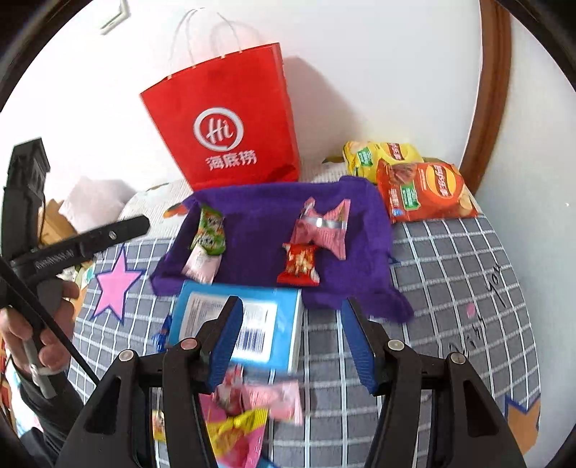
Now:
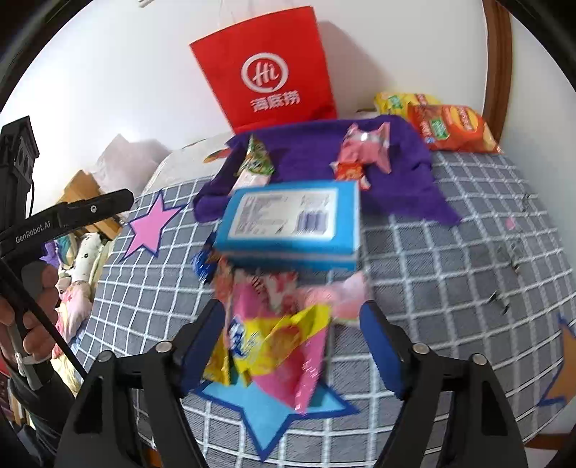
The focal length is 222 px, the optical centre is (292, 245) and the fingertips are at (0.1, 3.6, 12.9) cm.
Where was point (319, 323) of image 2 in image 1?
[259, 423]
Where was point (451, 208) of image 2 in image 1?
[405, 304]
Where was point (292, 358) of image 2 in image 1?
[237, 447]
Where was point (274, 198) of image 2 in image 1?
[217, 304]
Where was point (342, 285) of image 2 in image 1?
[281, 387]
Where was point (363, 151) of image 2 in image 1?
[317, 236]
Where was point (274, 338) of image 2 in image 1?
[219, 438]
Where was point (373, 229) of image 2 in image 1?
[317, 327]
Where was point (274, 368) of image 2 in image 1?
[222, 454]
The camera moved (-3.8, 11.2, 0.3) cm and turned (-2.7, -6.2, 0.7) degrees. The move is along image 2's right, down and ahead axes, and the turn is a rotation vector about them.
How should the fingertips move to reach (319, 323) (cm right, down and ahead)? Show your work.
In image 1: (259, 423)
Lens distortion: too large to triangulate
Depth by eye ~ 18.6 cm
Right of the camera ~ 2.4 cm
Down from the camera ~ 6.9 cm
Offset = (right, down, depth) - fingertips = (2.4, 6.9, 18.6) - (0.1, 3.6, 12.9) = (2.3, 3.3, 5.7) cm
Is that point where the fingertips would close? no
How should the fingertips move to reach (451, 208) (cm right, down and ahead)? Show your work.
In image 1: (405, 304)
Lens distortion: too large to triangulate
Depth by eye ~ 23.3 cm
Right of the camera ~ 20.8 cm
Down from the camera ~ -4.8 cm
Offset = (right, down, depth) - fingertips = (20.8, -4.8, 23.3) - (0.1, 3.6, 12.9) = (20.7, -8.4, 10.4) cm
Is that point where the fingertips would close? no
